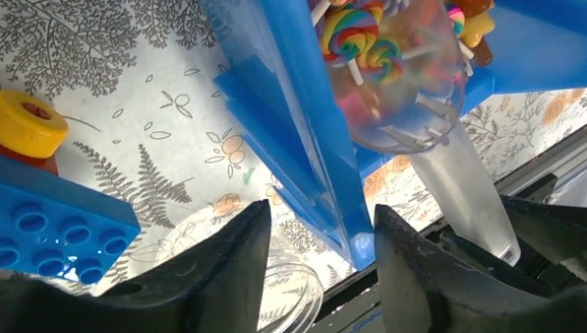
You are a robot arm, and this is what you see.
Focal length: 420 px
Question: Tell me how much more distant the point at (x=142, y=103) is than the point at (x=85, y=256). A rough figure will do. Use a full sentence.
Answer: The point at (x=142, y=103) is more remote from the camera than the point at (x=85, y=256) by 29 mm.

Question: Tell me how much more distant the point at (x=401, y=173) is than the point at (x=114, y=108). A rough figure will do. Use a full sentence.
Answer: The point at (x=401, y=173) is more remote from the camera than the point at (x=114, y=108) by 150 mm.

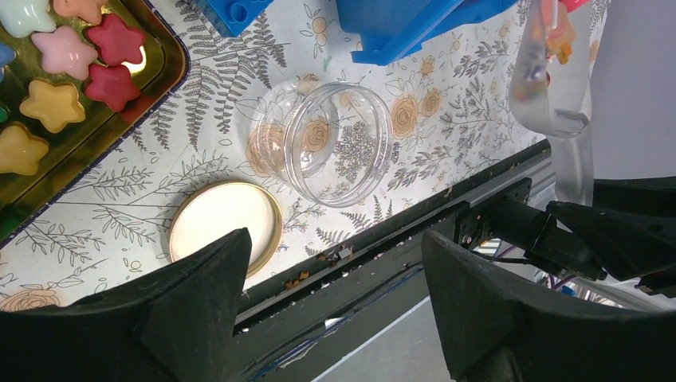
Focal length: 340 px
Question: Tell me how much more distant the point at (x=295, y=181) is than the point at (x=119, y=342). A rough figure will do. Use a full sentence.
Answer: The point at (x=295, y=181) is more remote from the camera than the point at (x=119, y=342) by 223 mm.

